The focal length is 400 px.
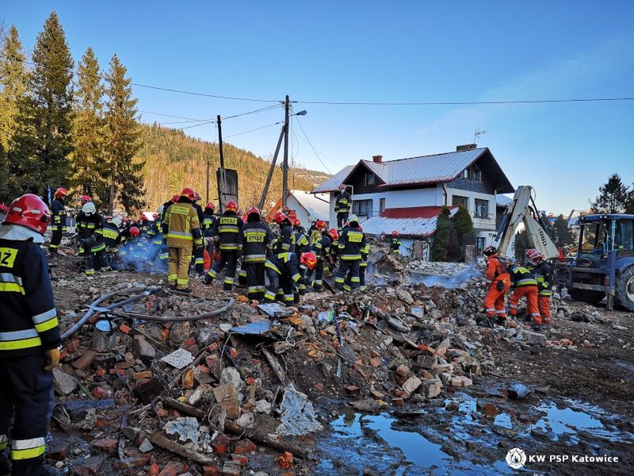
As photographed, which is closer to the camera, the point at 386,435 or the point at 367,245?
the point at 386,435

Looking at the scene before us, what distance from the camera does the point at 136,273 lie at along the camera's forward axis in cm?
1015

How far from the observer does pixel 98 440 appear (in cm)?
379

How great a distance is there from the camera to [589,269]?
1284 cm

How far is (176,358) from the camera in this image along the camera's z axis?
16.6 ft

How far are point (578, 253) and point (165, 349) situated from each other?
13.9 m

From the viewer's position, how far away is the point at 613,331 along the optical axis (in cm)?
1011

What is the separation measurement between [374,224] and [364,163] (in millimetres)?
4924

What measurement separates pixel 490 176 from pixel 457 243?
8440 mm

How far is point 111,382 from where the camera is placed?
478 centimetres

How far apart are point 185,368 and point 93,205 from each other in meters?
6.55

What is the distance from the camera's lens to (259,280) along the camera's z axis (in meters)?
8.07

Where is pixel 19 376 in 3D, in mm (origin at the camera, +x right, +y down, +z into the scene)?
(-2242, 1042, 3018)

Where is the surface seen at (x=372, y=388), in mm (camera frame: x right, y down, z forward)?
(794, 2165, 5773)

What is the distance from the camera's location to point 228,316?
6.26 metres

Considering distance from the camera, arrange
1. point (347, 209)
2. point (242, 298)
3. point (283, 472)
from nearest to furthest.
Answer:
point (283, 472) → point (242, 298) → point (347, 209)

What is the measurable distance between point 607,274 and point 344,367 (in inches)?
419

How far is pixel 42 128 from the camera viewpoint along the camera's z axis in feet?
73.5

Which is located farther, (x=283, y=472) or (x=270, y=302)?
(x=270, y=302)

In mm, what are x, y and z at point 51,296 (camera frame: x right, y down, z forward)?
(-2102, 460, 3166)

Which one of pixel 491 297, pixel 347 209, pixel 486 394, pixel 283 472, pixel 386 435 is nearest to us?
pixel 283 472

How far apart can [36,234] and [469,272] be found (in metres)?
14.5

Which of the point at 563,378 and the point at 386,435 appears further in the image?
the point at 563,378
